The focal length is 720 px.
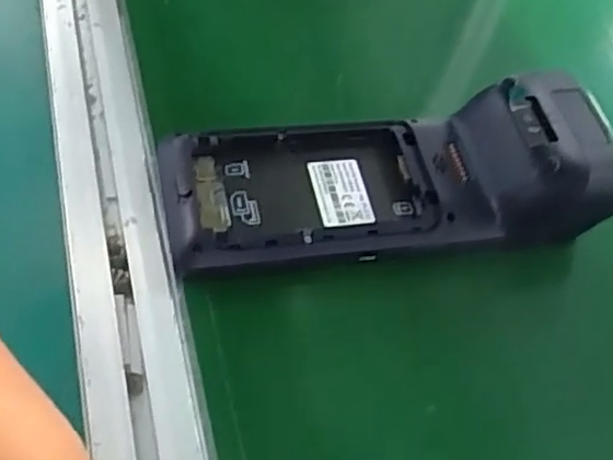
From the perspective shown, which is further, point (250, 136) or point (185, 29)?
point (185, 29)

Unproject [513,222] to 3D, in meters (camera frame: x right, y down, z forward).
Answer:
(0.100, -0.003, 0.346)

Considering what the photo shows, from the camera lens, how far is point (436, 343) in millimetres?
734

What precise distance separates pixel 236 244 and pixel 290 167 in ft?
0.188

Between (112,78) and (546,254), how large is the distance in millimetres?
252

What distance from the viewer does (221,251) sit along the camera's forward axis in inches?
12.54

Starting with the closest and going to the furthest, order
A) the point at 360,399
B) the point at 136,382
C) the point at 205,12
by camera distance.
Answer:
the point at 136,382 → the point at 205,12 → the point at 360,399

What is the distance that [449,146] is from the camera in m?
0.362

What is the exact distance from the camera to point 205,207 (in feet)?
1.084

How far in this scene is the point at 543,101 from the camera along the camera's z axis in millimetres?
344

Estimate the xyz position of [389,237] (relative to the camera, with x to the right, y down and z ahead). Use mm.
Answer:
(39, 3, 335)

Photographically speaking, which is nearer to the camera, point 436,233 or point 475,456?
point 436,233

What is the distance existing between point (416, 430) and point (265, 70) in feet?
1.301

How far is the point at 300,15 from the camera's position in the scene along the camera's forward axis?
0.621 m

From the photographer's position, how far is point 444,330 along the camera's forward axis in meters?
0.732

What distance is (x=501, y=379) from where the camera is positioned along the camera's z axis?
2.385 ft

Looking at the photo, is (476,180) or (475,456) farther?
(475,456)

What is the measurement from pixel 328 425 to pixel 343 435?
18 millimetres

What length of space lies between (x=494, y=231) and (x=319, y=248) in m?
0.087

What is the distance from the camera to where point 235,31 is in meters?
0.626

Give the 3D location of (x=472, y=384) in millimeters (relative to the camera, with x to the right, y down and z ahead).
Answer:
(170, 159, 733)

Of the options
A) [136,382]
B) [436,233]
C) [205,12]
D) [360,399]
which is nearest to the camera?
[136,382]

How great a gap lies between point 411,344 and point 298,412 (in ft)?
0.456
